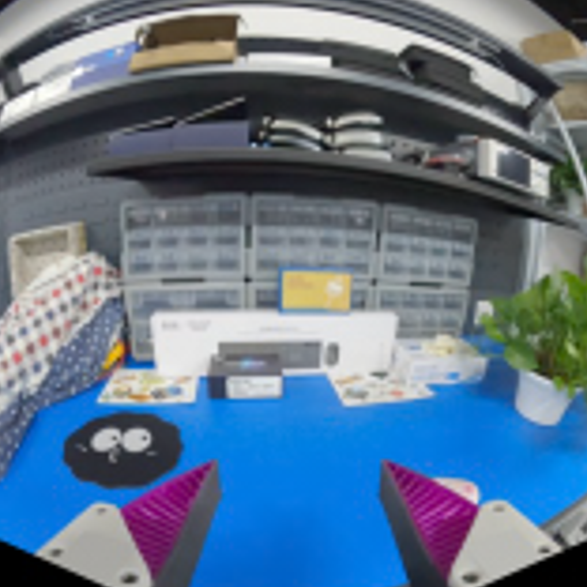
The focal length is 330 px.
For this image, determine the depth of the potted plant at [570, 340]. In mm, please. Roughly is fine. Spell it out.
four hundred seventeen millimetres
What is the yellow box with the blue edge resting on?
The long white box
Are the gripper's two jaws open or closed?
The gripper's jaws are open, with a wide gap between them.
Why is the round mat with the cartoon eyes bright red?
The mat with the cartoon eyes is actually black, not red.
